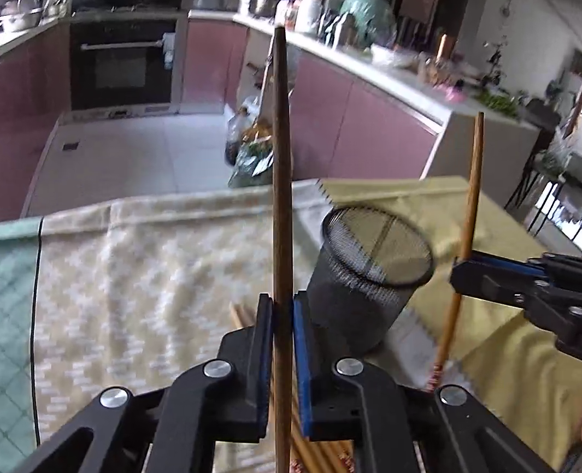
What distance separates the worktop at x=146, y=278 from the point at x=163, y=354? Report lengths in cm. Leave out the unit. 7.9
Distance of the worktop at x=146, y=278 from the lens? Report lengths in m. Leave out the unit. 0.284
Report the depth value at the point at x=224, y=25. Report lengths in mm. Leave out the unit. 1969
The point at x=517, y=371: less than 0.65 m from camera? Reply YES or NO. YES
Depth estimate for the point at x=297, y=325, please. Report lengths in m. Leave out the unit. 0.104
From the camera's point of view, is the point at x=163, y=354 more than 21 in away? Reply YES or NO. NO
